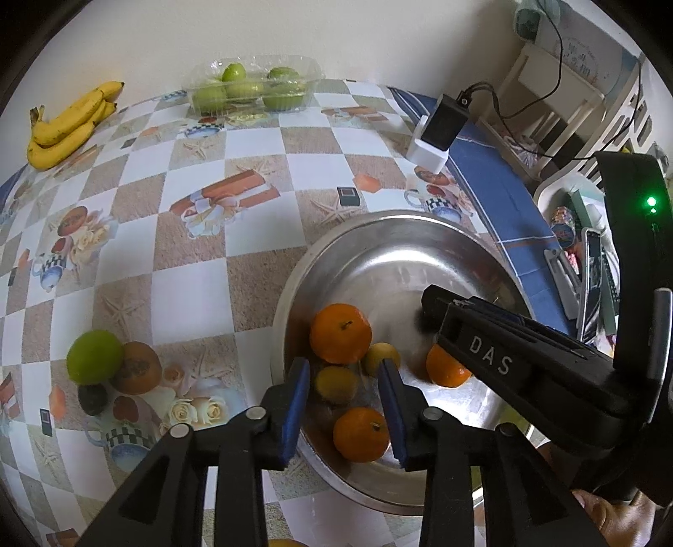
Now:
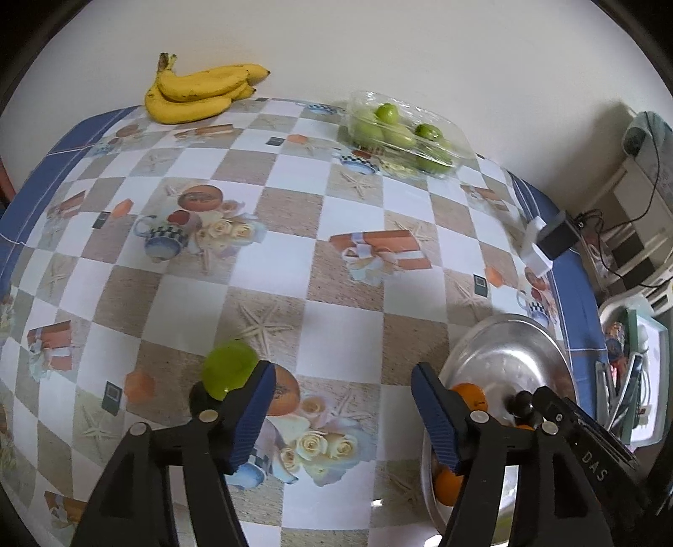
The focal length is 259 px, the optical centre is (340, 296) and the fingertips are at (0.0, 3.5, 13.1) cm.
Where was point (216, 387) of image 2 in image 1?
[84, 379]
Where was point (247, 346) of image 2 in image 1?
[108, 333]
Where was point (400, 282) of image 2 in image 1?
[243, 221]
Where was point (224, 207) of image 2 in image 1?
[88, 220]
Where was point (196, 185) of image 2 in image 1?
[68, 211]
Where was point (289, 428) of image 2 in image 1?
[159, 402]
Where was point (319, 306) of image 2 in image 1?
[164, 273]
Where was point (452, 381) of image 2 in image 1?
[316, 307]
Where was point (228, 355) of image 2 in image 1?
[82, 345]
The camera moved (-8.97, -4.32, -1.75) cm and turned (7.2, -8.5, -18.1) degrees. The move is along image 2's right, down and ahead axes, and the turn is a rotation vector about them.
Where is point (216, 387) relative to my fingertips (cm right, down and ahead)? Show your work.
Same point in image 1: (84, 379)
Lens distortion: too large to triangulate
Depth ≈ 12.8 cm
Right of the camera ≈ -7.0 cm
Down from the camera ≈ 5.1 cm
Offset = (right, down, depth) - fingertips = (-7.0, 5.1, 12.8) - (0.0, 3.5, 13.1) = (-7.0, 1.6, -0.3) cm
Would the fingertips close on that exact spot? no
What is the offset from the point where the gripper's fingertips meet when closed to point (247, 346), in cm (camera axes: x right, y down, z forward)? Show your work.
Same point in image 1: (108, 333)
Lens distortion: too large to triangulate
Depth ≈ 16.0 cm
Right of the camera ≈ -6.2 cm
Down from the camera ≈ 3.3 cm
Offset = (right, down, depth) - fingertips = (-6.2, 3.3, 16.0) - (0.0, 3.5, 13.1) = (-6.2, -0.2, 2.9) cm
Would the fingertips close on that exact spot? no
